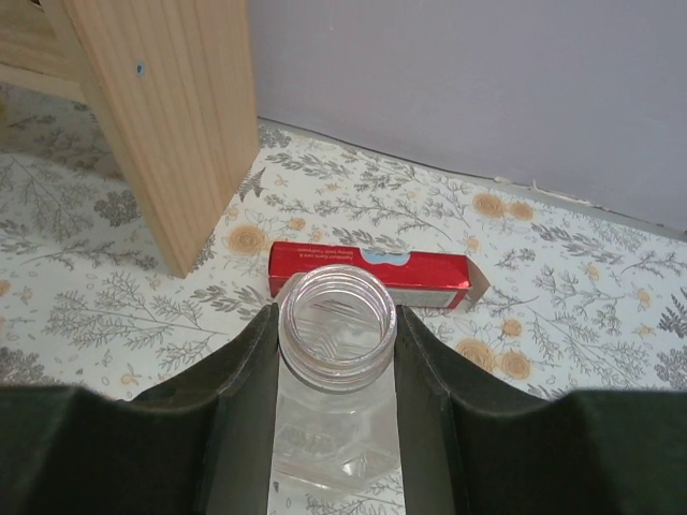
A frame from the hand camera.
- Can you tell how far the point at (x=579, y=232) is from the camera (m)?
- Around 0.504 metres.
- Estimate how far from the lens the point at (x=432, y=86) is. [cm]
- I'd say 48.1 centimetres.
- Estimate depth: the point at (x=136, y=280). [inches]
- Close to 16.4 inches.
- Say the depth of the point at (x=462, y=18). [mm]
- 415 millimetres or so.
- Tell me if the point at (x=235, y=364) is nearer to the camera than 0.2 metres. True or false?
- True.
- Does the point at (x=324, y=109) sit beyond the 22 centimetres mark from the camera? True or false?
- True.
